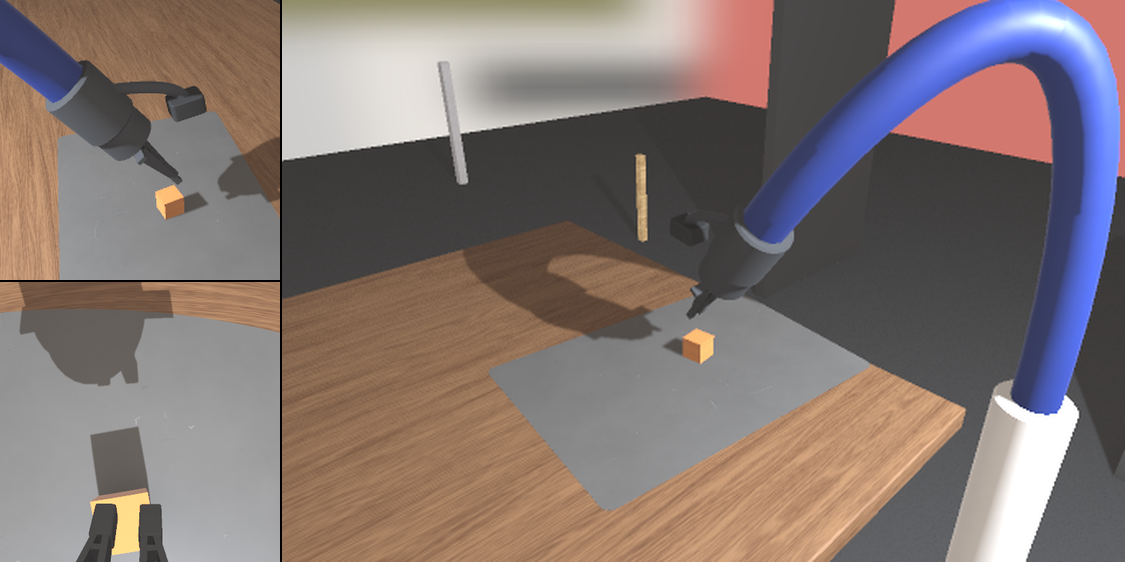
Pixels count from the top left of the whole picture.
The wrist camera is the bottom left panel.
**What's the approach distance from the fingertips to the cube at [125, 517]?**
19 millimeters

